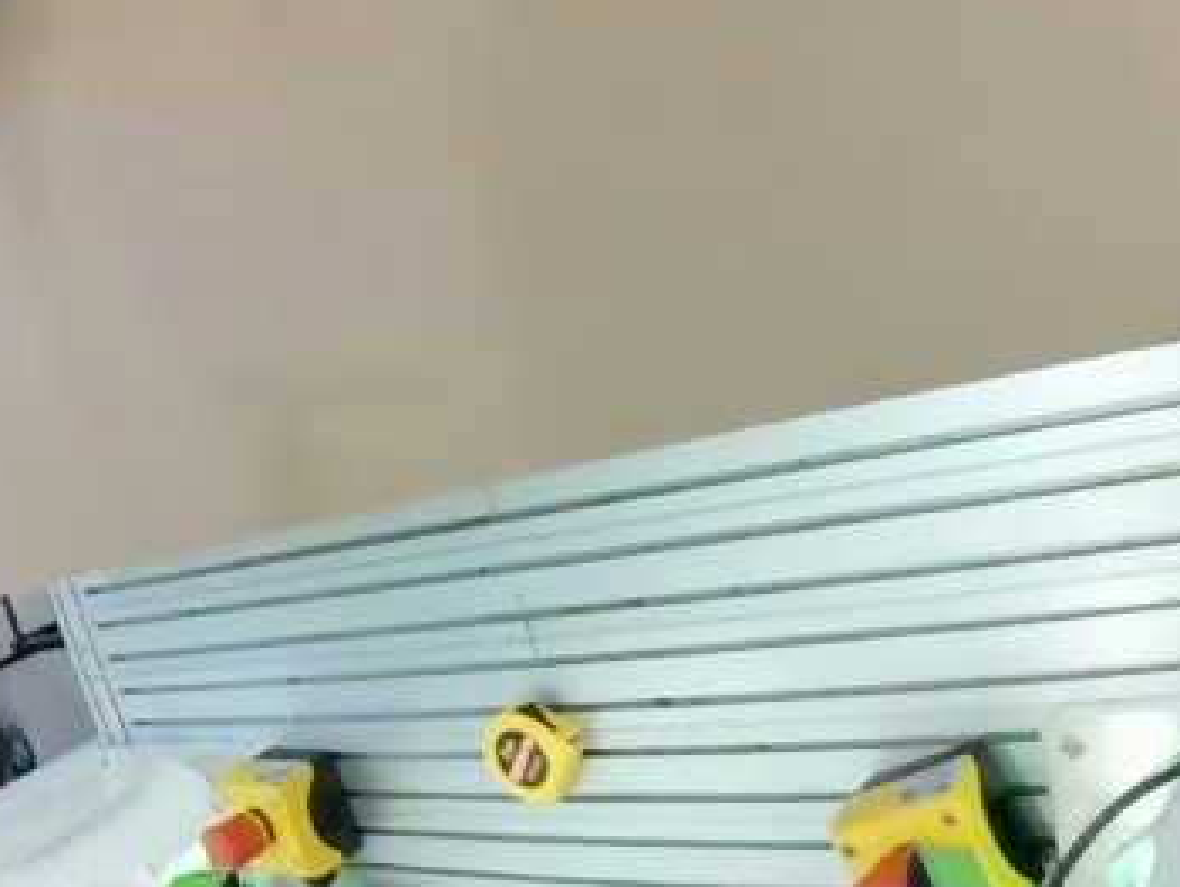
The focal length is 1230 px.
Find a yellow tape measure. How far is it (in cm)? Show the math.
Position in the image: (537, 747)
Edges: (488, 730), (579, 775)
Span in the image = sqrt((579 - 488)^2 + (775 - 730)^2) = 102 px
Actual span: about 6.2 cm
Distance = focal length * actual span / span in the image = 1230 * 6.2 / 102 = 74.8 cm
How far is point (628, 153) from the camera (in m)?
0.43
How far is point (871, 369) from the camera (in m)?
0.41
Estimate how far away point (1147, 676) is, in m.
0.52
